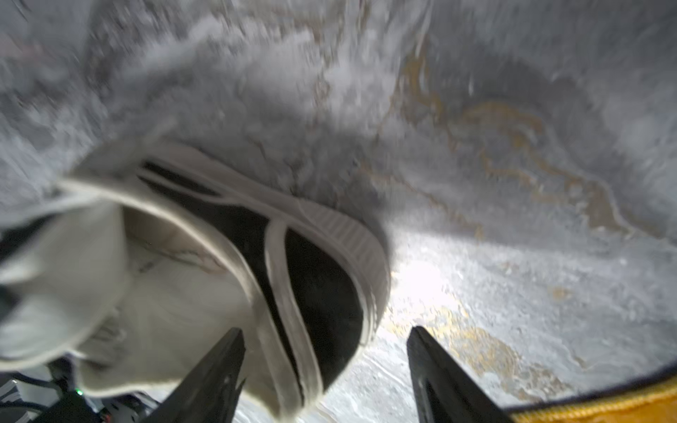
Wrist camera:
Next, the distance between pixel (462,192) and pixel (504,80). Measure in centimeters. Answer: I get 5.1 cm.
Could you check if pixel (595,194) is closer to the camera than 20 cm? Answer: yes
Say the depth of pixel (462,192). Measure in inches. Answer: Depth: 4.9 in.
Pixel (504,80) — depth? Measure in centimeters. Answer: It's roughly 10.9 cm from the lens.
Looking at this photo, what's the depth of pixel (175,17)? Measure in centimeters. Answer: That's 15.5 cm.
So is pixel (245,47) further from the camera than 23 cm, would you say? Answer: no
